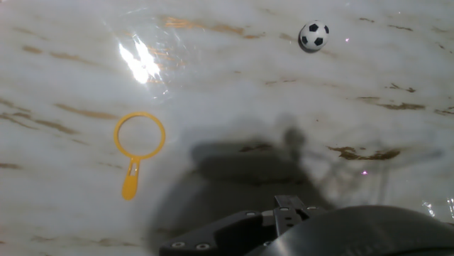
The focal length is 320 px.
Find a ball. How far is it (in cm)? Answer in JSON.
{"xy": [314, 33], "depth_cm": 39.4}
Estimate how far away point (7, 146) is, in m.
0.374
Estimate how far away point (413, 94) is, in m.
0.459
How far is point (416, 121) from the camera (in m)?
0.464
